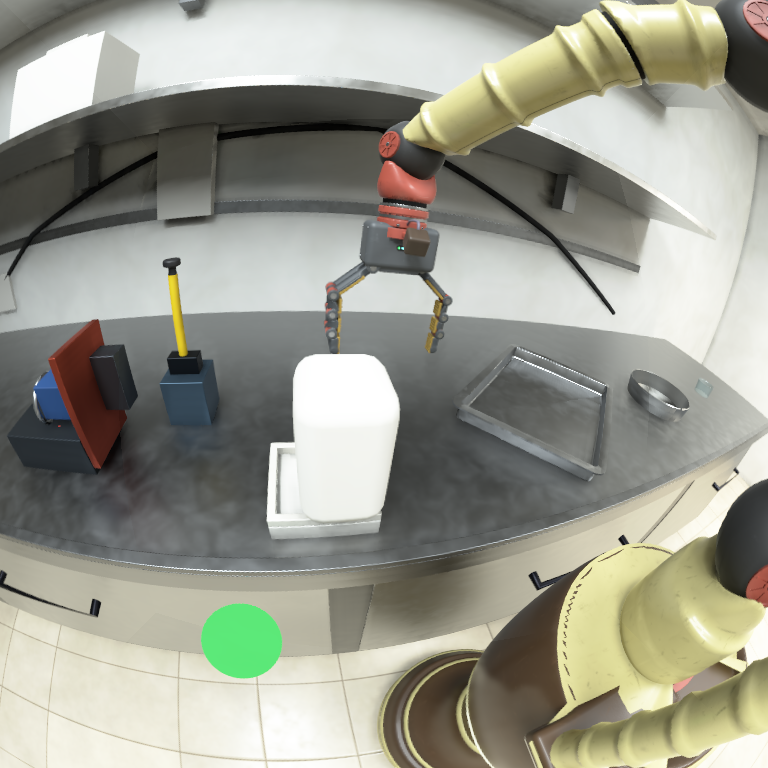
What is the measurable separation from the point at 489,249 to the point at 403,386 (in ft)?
3.037

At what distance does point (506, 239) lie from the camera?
1.404 m

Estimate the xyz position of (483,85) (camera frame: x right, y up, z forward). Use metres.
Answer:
(0.094, 0.281, 0.221)

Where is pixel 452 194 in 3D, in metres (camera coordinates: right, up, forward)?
(0.288, 0.798, 1.250)

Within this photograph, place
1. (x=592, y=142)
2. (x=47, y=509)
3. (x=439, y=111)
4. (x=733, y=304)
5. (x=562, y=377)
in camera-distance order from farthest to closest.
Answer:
(x=733, y=304) > (x=592, y=142) > (x=562, y=377) > (x=47, y=509) > (x=439, y=111)

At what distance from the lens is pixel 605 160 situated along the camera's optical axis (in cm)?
78.5

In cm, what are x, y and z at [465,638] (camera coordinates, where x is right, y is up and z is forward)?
(31.6, -98.8, 102.6)

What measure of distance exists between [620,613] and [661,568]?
0.075 metres

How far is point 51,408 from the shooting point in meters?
0.421

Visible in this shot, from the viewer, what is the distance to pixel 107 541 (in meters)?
0.379

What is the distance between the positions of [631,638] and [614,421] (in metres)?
0.781

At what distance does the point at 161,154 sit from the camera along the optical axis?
85.9cm

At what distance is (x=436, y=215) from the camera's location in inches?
50.48

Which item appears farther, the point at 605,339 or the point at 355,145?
the point at 605,339

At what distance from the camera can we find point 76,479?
0.454 meters

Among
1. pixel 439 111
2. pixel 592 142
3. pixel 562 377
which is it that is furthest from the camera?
pixel 592 142

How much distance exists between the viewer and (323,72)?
87.5 cm

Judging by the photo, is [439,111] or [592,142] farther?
[592,142]

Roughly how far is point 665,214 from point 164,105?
2.079 m

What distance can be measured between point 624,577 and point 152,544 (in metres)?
0.690

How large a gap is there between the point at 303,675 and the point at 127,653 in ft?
2.288

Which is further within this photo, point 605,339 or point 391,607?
point 605,339

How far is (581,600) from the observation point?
299mm
